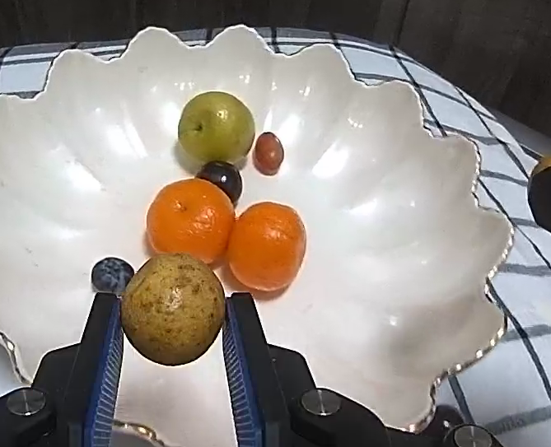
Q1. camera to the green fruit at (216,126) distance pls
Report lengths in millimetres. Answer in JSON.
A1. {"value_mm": 294}

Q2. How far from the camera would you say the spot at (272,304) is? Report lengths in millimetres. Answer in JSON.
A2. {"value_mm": 263}

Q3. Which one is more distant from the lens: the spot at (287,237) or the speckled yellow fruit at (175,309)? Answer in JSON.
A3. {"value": "spot at (287,237)"}

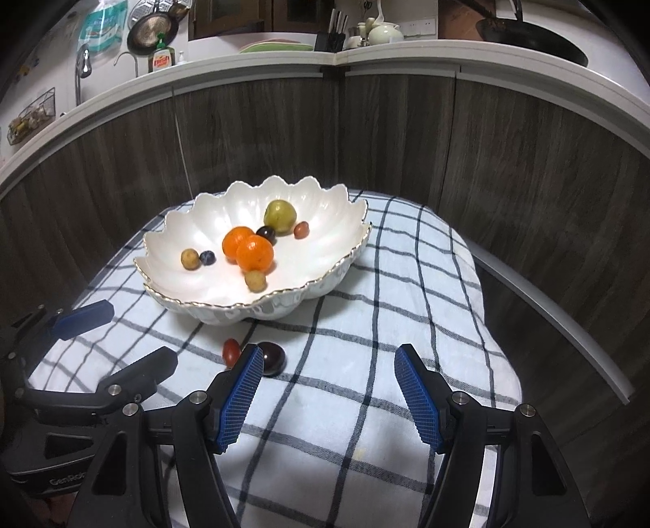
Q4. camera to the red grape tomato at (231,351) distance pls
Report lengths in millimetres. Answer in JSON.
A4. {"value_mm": 200}

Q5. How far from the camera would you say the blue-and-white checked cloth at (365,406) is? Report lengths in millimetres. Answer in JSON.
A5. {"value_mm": 173}

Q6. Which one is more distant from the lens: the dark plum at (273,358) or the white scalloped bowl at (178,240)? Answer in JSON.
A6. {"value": "white scalloped bowl"}

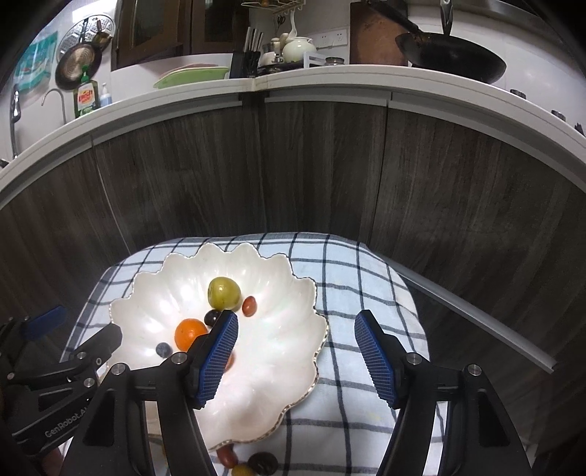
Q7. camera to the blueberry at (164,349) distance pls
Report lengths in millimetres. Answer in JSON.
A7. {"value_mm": 235}

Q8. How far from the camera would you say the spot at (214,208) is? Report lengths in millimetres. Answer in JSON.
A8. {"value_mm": 606}

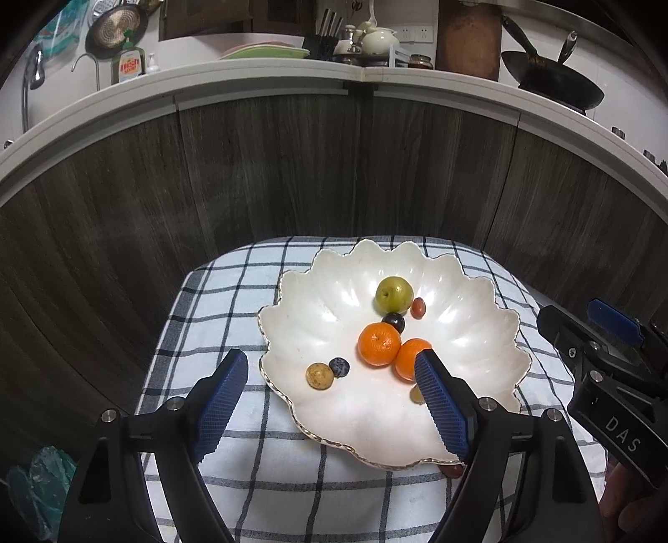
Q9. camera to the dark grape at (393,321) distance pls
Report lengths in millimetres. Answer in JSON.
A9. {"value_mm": 288}

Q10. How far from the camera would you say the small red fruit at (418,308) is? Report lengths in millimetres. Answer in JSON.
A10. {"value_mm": 318}

